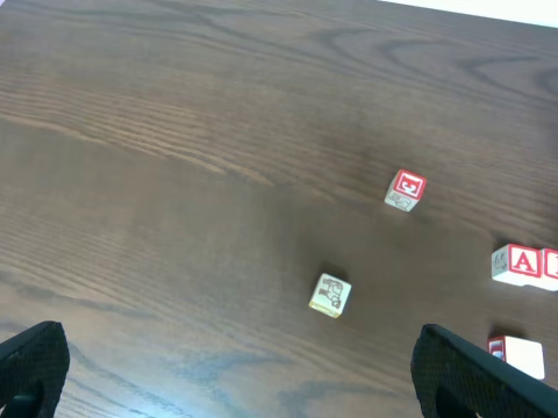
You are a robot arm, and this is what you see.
How far should I advance the hand so its fingertips are level with the plain white block near (519, 352), in centimetres?

17.2

What is the vertical displacement of the plain white block near (519, 352) from the gripper axis in the tool frame, in centimetres? Count up as positive.

-18.9

Is the plain white block near (519, 352) left or right of the robot hand?

right

